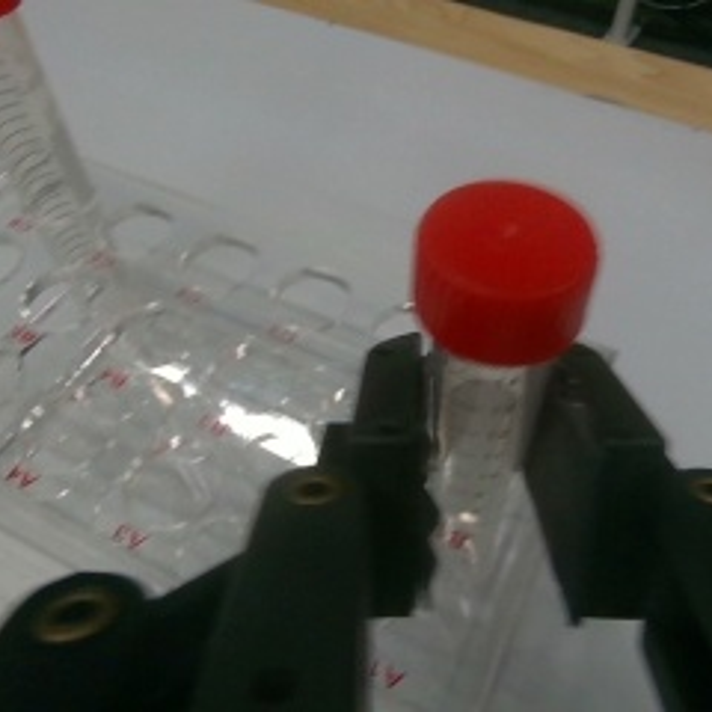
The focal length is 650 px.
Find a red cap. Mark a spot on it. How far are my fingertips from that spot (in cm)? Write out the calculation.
Where the fingertips would meet: pixel (465, 393), depth ≈ 11.2 cm
Red cap: pixel (505, 238), depth ≈ 6.1 cm
Ahead = object depth - fingertip depth = 6.1 - 11.2 = -5.1 cm
Right of the fingertips ≈ 0.0 cm
Down from the fingertips ≈ -1.8 cm
Total distance = sqrt(ahead^2 + right^2 + down^2) = sqrt((-5.1)^2 + 0.0^2 + (-1.8)^2) = 5.4 cm
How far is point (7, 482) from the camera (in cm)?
18.5
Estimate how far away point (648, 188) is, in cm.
27.8
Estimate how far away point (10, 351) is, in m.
0.130
